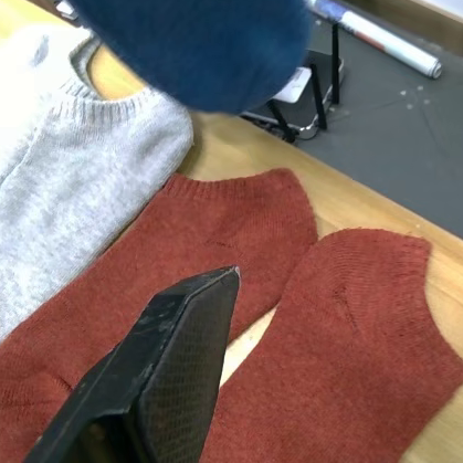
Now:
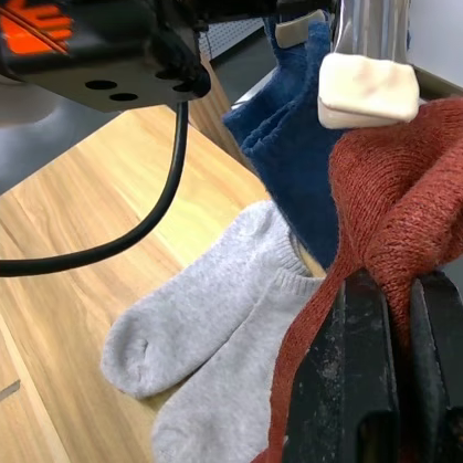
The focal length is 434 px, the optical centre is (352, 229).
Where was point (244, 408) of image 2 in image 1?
[25, 260]
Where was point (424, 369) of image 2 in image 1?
on the gripper
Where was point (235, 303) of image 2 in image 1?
[5, 145]
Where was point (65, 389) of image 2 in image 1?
out of view
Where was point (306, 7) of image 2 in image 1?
moved
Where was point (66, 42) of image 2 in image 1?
moved
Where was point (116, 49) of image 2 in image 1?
moved
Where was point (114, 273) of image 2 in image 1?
out of view
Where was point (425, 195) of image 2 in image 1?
moved
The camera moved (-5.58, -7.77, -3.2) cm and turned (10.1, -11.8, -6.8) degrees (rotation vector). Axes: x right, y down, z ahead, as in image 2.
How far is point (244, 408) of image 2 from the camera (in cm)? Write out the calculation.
Match in image 1: (25, 260)
Lens distortion: too large to triangulate
Depth by eye ≈ 28.5 cm
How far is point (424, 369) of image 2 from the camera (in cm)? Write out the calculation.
Match in image 1: it moves with the camera, so can't triangulate
Depth by eye ≈ 6.9 cm
